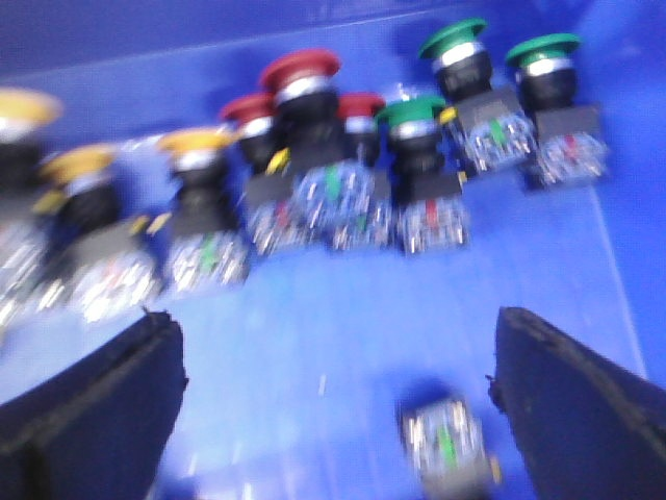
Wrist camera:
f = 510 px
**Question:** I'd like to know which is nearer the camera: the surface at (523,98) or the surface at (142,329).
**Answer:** the surface at (142,329)

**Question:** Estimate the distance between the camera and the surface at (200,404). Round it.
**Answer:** about 0.26 metres

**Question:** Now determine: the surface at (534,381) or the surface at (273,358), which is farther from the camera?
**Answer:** the surface at (273,358)

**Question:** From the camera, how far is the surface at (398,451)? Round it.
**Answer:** about 0.26 metres

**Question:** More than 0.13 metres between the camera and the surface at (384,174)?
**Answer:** yes

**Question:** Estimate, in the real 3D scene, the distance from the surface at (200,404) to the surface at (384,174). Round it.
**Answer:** about 0.15 metres

